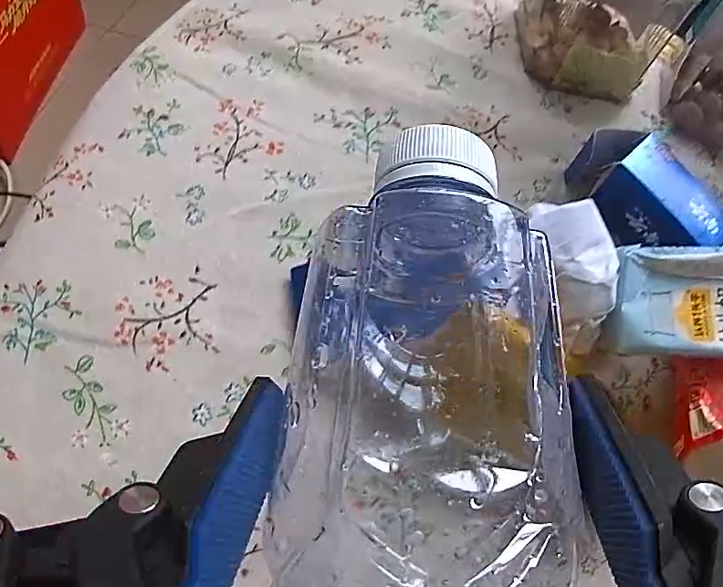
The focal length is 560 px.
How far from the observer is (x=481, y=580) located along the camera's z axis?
0.268ft

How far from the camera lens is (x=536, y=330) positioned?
105 millimetres

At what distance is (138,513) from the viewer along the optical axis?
0.073 metres

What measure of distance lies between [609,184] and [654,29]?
12.8 cm

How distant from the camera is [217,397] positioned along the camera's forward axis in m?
0.256

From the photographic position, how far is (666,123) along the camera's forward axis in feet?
1.247

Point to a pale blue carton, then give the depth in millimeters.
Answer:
[701,303], 242 millimeters

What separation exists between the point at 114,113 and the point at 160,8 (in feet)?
1.722

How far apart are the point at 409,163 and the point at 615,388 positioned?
0.219m

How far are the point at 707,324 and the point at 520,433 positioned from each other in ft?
0.664

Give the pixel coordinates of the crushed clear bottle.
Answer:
[427, 449]

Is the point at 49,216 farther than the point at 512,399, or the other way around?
the point at 49,216

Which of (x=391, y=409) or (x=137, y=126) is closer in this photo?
(x=391, y=409)

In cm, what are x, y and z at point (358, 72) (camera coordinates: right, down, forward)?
(-0.4, -14.4, 35.0)

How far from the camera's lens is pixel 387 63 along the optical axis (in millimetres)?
356

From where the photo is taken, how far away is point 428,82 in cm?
35.5

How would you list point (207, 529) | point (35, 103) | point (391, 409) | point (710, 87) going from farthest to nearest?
point (35, 103)
point (710, 87)
point (391, 409)
point (207, 529)

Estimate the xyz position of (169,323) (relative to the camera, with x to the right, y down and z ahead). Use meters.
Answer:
(-0.094, 0.016, 0.265)

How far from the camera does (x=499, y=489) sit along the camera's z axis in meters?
0.088
